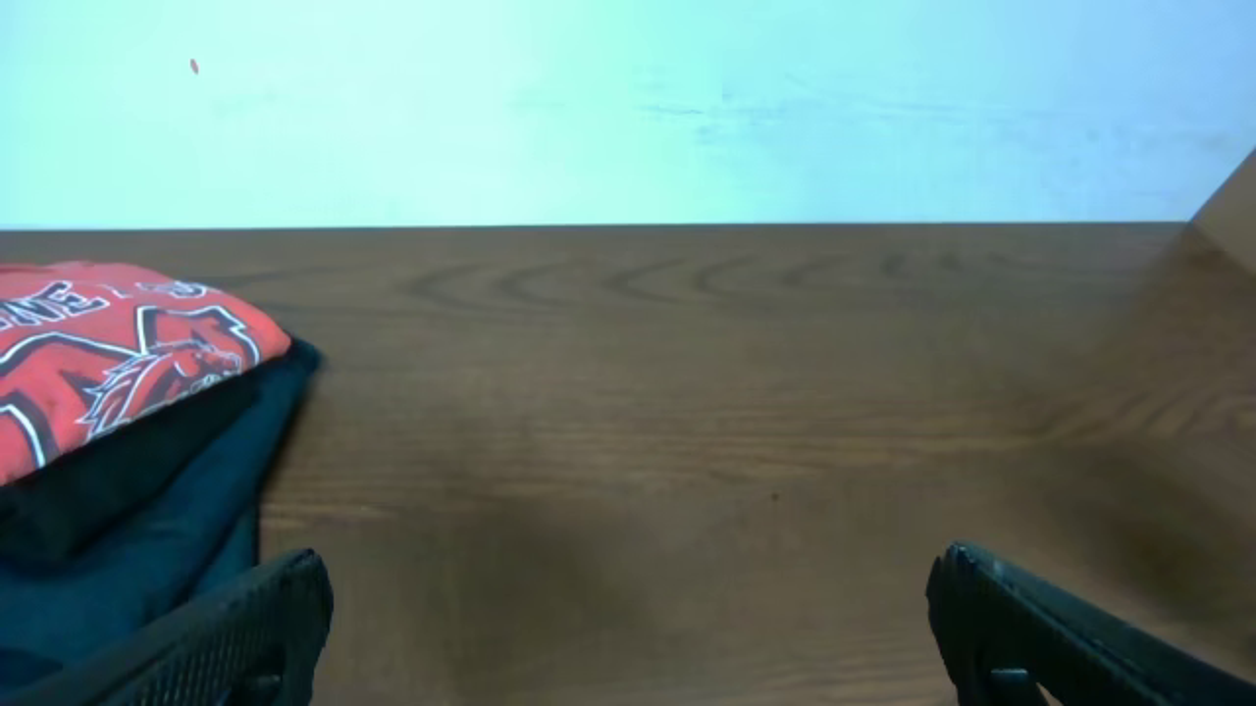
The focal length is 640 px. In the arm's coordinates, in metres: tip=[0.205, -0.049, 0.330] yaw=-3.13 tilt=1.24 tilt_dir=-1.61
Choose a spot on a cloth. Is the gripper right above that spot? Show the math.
Cloth: at (81, 605)
Spot straight below the gripper: below the picture
Error right in the picture ≈ -0.249 m
Error up in the picture ≈ 0.093 m
Picture right, in the arm's axes = (cos(yaw), sin(yaw)) = (cos(-3.13), sin(-3.13)) = (-1.000, -0.012)
Picture up, in the arm's axes = (-sin(yaw), cos(yaw)) = (0.012, -1.000)
Move = error right × picture right + error up × picture up = -0.249 × (-1.000, -0.012) + 0.093 × (0.012, -1.000) = (0.250, -0.090) m
Target = tip + move = (0.205, -0.049) + (0.250, -0.090) = (0.455, -0.139) m
Length of the move = √(0.250² + (-0.090)²) = 0.266 m
Lined up (within 0.02 m)? 0.266 ≥ 0.02, so no
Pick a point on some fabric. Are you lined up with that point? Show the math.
Fabric: at (124, 336)
Spot straight below the gripper: below the picture
Error right in the picture ≈ -0.270 m
Error up in the picture ≈ 0.222 m
Picture right, in the arm's axes = (cos(yaw), sin(yaw)) = (cos(-3.13), sin(-3.13)) = (-1.000, -0.012)
Picture up, in the arm's axes = (-sin(yaw), cos(yaw)) = (0.012, -1.000)
Move = error right × picture right + error up × picture up = -0.270 × (-1.000, -0.012) + 0.222 × (0.012, -1.000) = (0.273, -0.219) m
Target = tip + move = (0.205, -0.049) + (0.273, -0.219) = (0.478, -0.268) m
Length of the move = √(0.273² + (-0.219)²) = 0.350 m
Lined up (within 0.02 m)? 0.350 ≥ 0.02, so no
